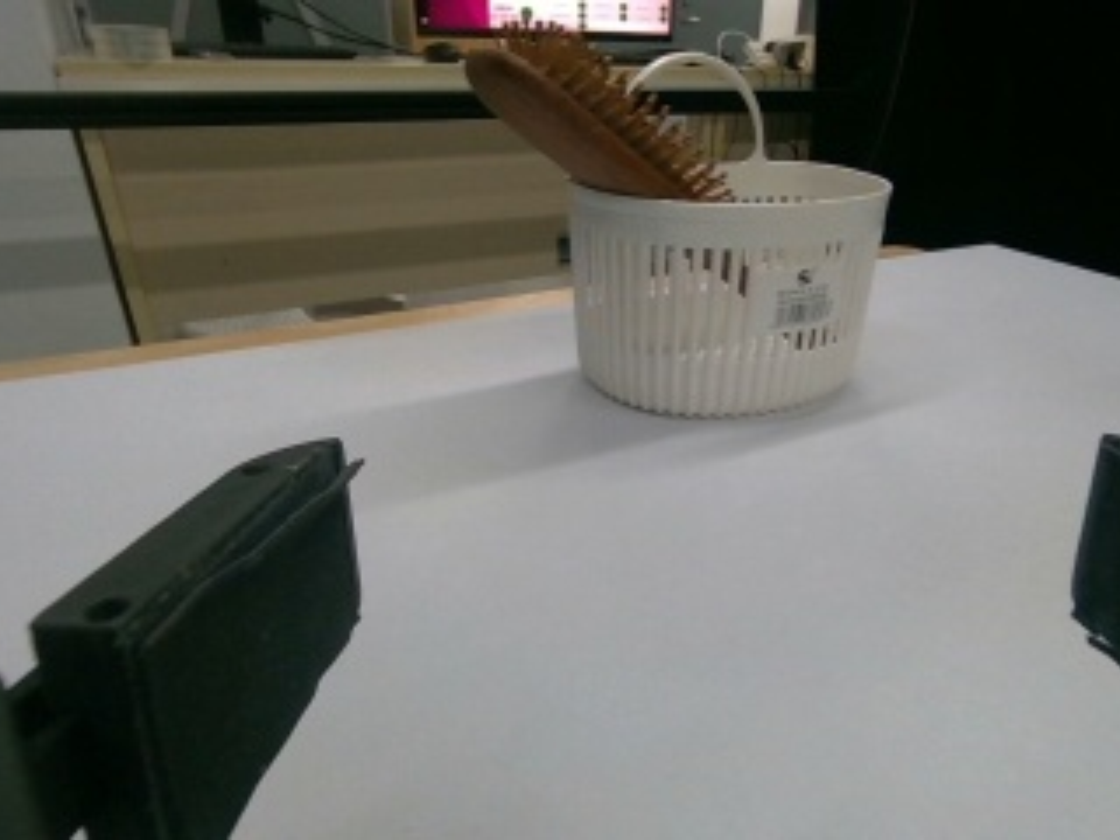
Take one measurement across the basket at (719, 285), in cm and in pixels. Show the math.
True span ~ 14.4 cm
Edges: (570, 211), (872, 272)
Span in pixels = sqrt((872 - 570)**2 + (272 - 211)**2) = 308 px
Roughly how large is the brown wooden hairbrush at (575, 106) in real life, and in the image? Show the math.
True span ~ 9.3 cm
Edges: (501, 45), (688, 198)
Span in pixels = sqrt((688 - 501)**2 + (198 - 45)**2) = 242 px
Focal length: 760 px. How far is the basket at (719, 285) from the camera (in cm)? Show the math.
Distance from the camera = focal length * true span / span in pixels = 760 * 14.4 / 308 = 35.5 cm
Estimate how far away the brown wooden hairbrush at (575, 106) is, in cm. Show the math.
Distance from the camera = focal length * true span / span in pixels = 760 * 9.3 / 242 = 29.2 cm
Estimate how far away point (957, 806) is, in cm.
17.6
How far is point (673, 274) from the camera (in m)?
0.32
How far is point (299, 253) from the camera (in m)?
1.39
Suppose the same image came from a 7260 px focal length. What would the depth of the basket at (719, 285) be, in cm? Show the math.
Distance from the camera = focal length * true span / span in pixels = 7260 * 14.4 / 308 = 339.4 cm
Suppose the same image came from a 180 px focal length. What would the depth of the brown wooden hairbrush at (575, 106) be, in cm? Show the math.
Distance from the camera = focal length * true span / span in pixels = 180 * 9.3 / 242 = 6.9 cm
